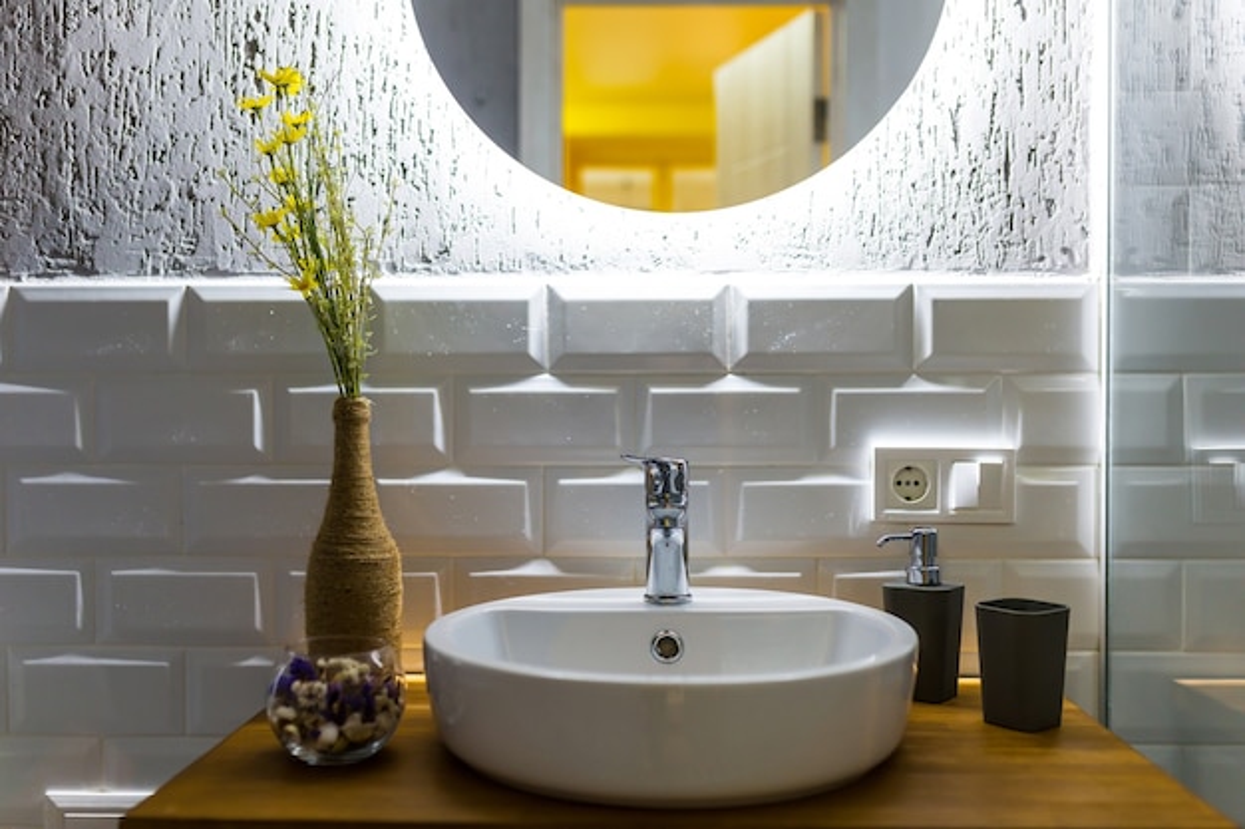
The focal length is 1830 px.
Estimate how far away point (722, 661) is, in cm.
179.2
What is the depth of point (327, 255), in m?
1.84
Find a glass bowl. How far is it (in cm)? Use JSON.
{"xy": [337, 698], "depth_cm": 158.5}
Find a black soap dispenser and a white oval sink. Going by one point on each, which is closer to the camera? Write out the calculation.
Black soap dispenser: at (929, 615), depth ≈ 177.9 cm
White oval sink: at (671, 692), depth ≈ 146.8 cm
Depths: 146.8 < 177.9
Closer: white oval sink
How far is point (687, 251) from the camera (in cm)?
193.9
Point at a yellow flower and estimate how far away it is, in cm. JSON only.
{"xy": [311, 221], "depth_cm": 181.0}
